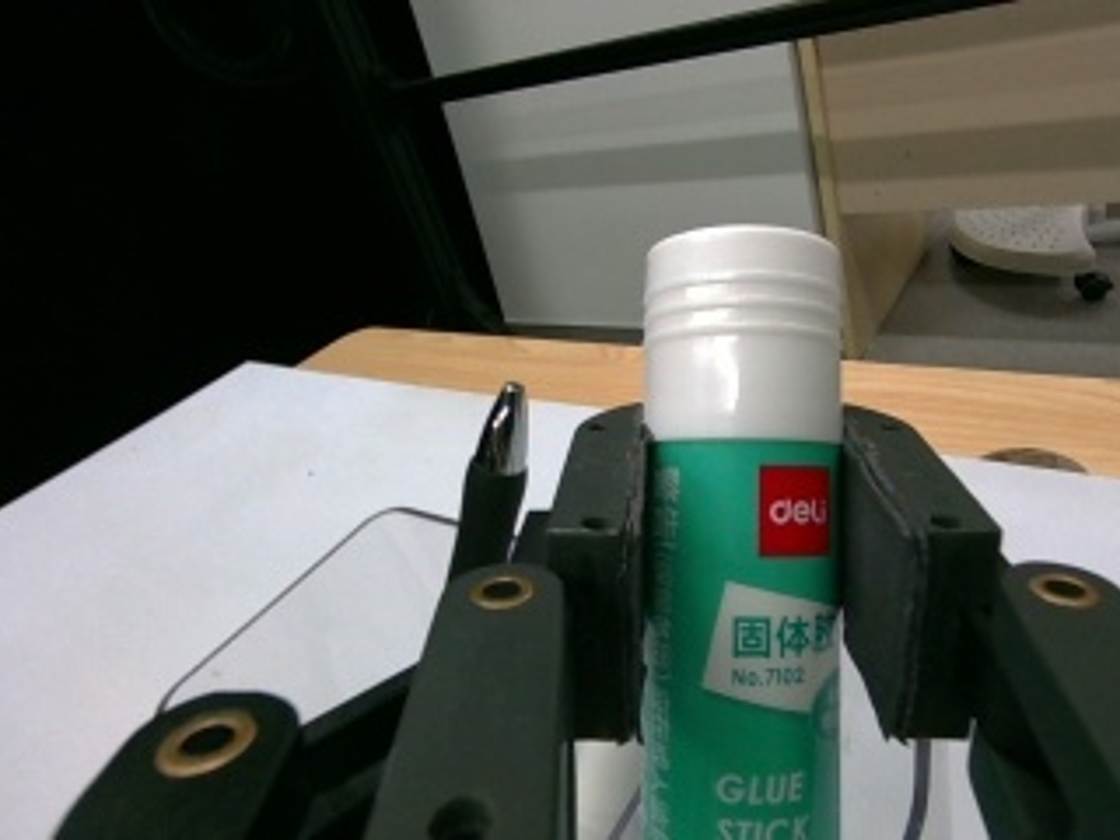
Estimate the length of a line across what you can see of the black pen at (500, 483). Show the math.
Real size ≈ 1.0 cm
Edges: (468, 478), (524, 488)
Apparent size = √((524 − 468)² + (488 − 478)²) = 57 px
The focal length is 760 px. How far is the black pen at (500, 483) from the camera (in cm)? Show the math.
Depth = focal length × real size / apparent size = 760 × 1.0 / 57 = 13.3 cm
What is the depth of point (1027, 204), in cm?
122.6
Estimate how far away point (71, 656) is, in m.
0.328
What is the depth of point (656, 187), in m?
1.532
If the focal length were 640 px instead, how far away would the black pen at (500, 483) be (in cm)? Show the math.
Depth = focal length × real size / apparent size = 640 × 1.0 / 57 = 11.2 cm
